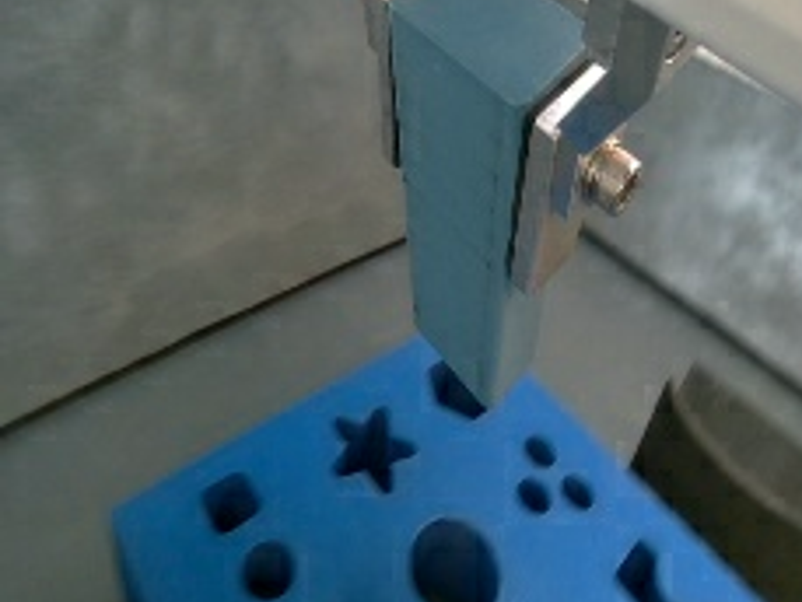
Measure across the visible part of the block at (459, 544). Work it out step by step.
Actual size ≈ 28.4 cm
Endpoints: (117, 544), (702, 544)
Size in pixels = 702 - 117 = 585 px
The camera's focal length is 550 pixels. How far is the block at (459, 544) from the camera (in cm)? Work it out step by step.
Distance = focal length * actual size / size in pixels = 550 * 28.4 / 585 = 26.7 cm
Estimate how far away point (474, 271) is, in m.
0.16
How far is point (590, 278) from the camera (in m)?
0.56
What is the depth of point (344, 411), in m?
0.30
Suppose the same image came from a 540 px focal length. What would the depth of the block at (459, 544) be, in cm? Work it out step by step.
Distance = focal length * actual size / size in pixels = 540 * 28.4 / 585 = 26.2 cm
